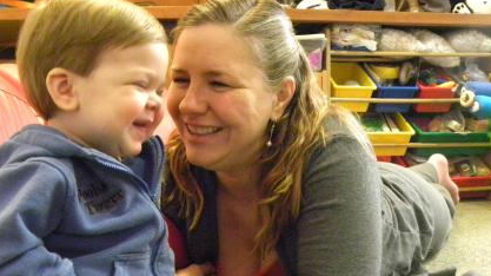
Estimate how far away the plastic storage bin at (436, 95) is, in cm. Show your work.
Opposite edges: (416, 97), (455, 97)
Real size ≈ 17.2 cm
Size in pixels = 455 - 416 = 39 px
Focal length ≈ 530 px
Distance from the camera = focal length × real size / size in pixels = 530 × 17.2 / 39 = 233.7 cm
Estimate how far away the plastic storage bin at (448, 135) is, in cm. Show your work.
Opposite edges: (411, 138), (490, 138)
Real size ≈ 35.7 cm
Size in pixels = 490 - 411 = 79 px
Distance from the camera = focal length × real size / size in pixels = 530 × 35.7 / 79 = 239.5 cm
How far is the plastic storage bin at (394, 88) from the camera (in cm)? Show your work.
Opposite edges: (366, 63), (409, 111)
Real size ≈ 28.6 cm
Size in pixels = √((409 - 366)² + (111 - 63)²) = 64 px
Distance from the camera = focal length × real size / size in pixels = 530 × 28.6 / 64 = 236.8 cm
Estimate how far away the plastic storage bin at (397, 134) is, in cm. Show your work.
Opposite edges: (367, 132), (414, 132)
Real size ≈ 21.2 cm
Size in pixels = 414 - 367 = 47 px
Distance from the camera = focal length × real size / size in pixels = 530 × 21.2 / 47 = 239.1 cm
